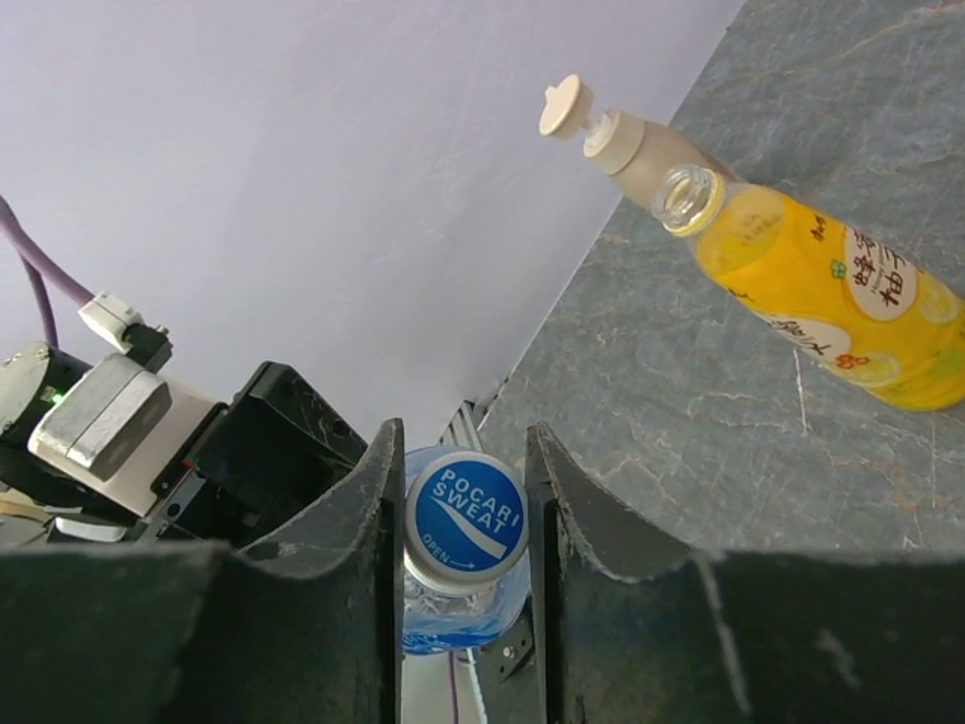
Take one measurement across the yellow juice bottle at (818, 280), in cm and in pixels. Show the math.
Real span ~ 5.8 cm
Endpoints: (784, 337), (850, 228)
Span in the image = sqrt((850 - 784)**2 + (337 - 228)**2) = 127 px
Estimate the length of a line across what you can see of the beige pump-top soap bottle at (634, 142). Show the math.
Real span ~ 5.1 cm
Endpoints: (610, 176), (651, 120)
Span in the image = sqrt((651 - 610)**2 + (176 - 120)**2) = 69 px
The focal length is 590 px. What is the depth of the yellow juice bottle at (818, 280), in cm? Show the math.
Distance = focal length * real span / span in the image = 590 * 5.8 / 127 = 26.9 cm
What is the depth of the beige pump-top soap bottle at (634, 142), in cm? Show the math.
Distance = focal length * real span / span in the image = 590 * 5.1 / 69 = 43.6 cm
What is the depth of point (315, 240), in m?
0.739
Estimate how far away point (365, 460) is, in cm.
11.4
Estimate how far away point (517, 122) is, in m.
0.720
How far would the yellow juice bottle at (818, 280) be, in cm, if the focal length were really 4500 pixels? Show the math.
Distance = focal length * real span / span in the image = 4500 * 5.8 / 127 = 205.5 cm
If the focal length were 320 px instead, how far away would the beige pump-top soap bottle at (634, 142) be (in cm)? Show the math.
Distance = focal length * real span / span in the image = 320 * 5.1 / 69 = 23.7 cm
